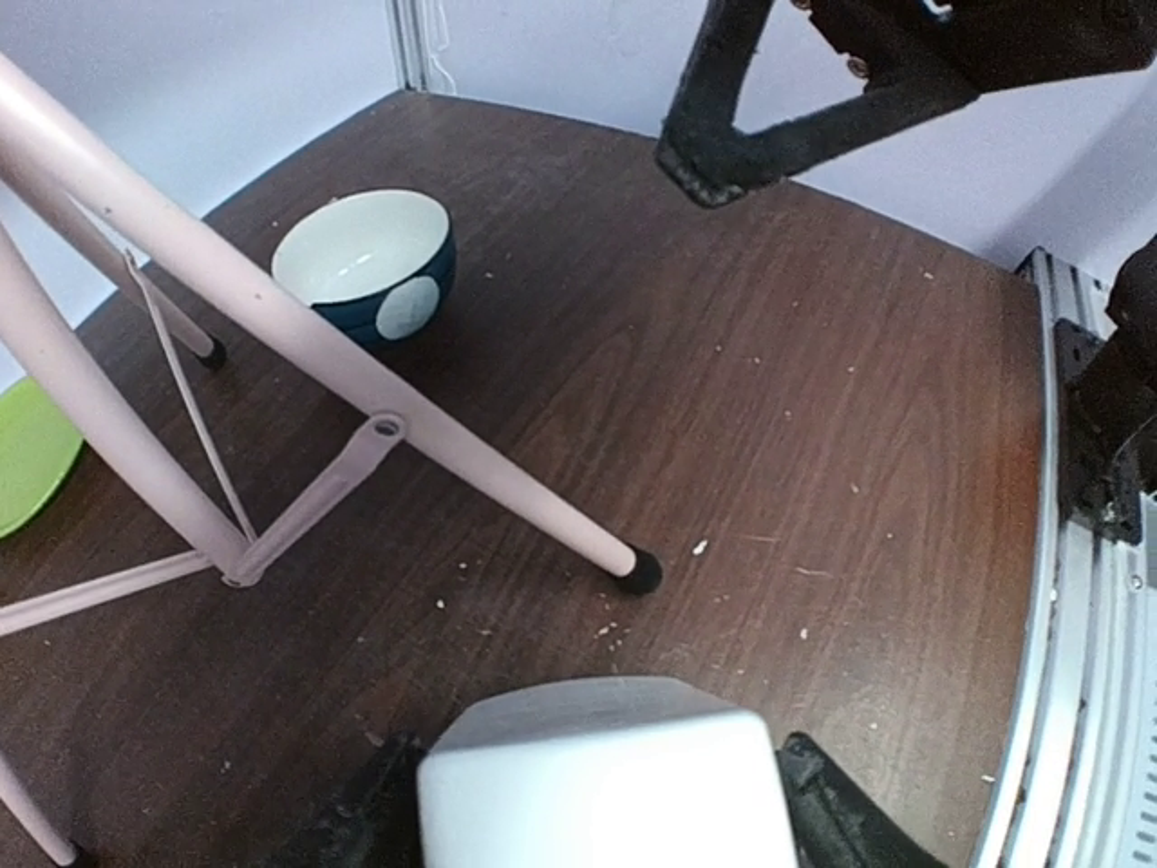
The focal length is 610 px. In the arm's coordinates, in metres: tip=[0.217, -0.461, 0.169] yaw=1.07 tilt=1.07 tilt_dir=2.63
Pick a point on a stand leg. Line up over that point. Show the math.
Stand leg: at (263, 308)
Spot straight below the gripper: (601, 767)
Gap right in the image ≈ -0.076 m
Gap up in the image ≈ 0.084 m
Image right, in the arm's axes = (cos(yaw), sin(yaw)) = (cos(1.07), sin(1.07)) = (0.480, 0.877)
Image up, in the arm's axes = (-sin(yaw), cos(yaw)) = (-0.877, 0.480)
Move = gap right · image right + gap up · image up = -0.076 · (0.480, 0.877) + 0.084 · (-0.877, 0.480) = (-0.110, -0.026) m
Target = tip + move = (0.217, -0.461) + (-0.110, -0.026) = (0.107, -0.487) m
Distance to move = √((-0.110)² + (-0.026)²) = 0.113 m
Lined up already (within 0.02 m)? 0.113 ≥ 0.02, so no
